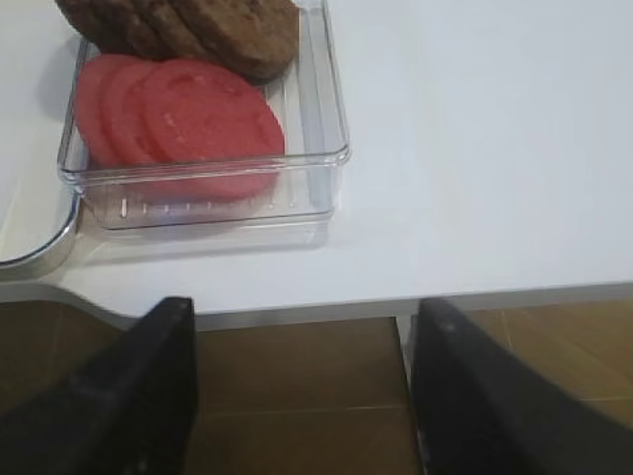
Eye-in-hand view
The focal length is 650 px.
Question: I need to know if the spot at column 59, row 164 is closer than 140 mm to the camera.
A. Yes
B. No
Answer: B.

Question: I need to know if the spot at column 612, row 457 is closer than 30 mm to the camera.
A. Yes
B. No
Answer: B.

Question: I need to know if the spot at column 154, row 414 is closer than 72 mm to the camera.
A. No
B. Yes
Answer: A.

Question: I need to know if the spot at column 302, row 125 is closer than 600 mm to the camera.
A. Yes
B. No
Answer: A.

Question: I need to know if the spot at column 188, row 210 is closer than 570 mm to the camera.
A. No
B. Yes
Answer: B.

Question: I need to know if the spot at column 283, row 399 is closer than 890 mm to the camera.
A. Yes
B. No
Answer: B.

